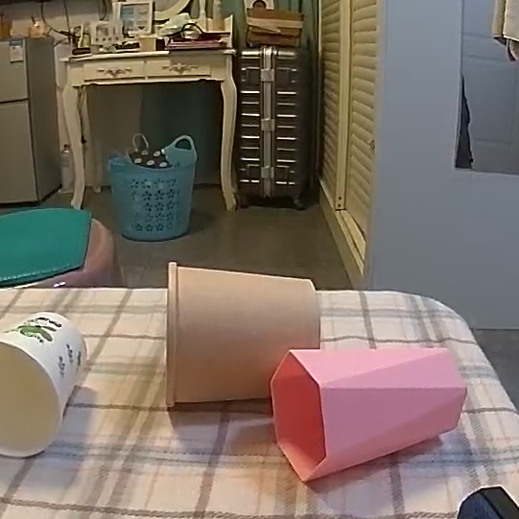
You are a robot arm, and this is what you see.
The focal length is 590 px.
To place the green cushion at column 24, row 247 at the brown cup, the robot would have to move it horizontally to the right in the image.
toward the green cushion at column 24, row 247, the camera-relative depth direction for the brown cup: farther
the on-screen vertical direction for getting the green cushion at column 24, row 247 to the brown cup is down
